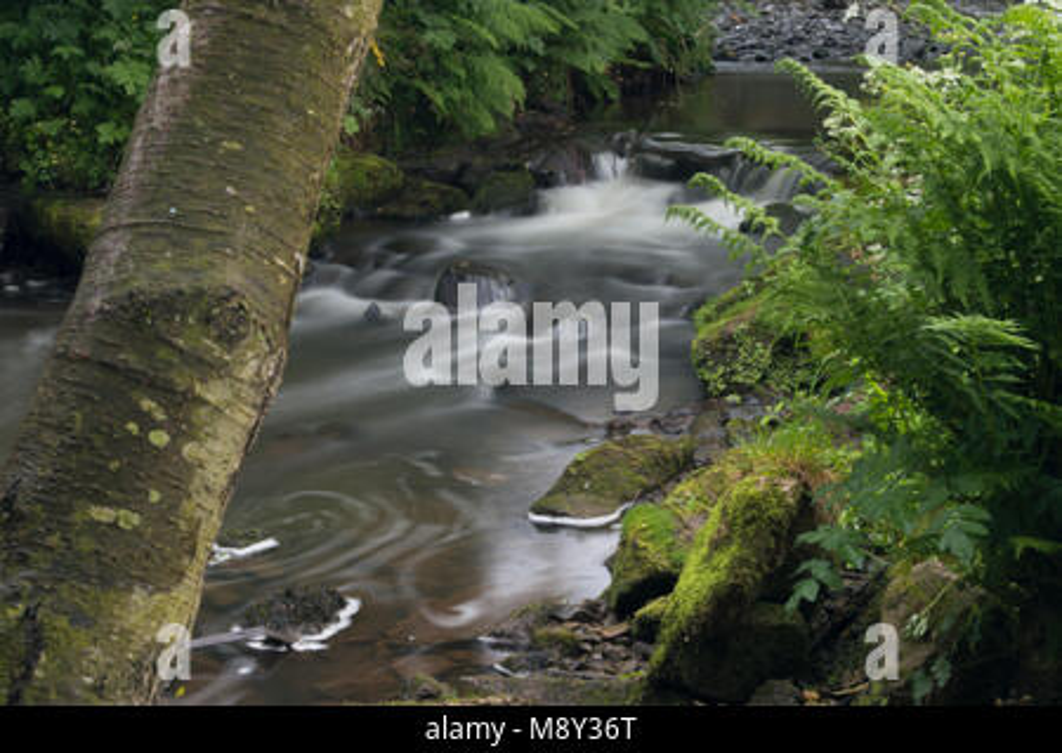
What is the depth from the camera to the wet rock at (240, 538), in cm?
541.8
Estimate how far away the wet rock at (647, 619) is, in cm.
404.9
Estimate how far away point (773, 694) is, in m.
3.12
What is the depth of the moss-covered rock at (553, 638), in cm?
419.1
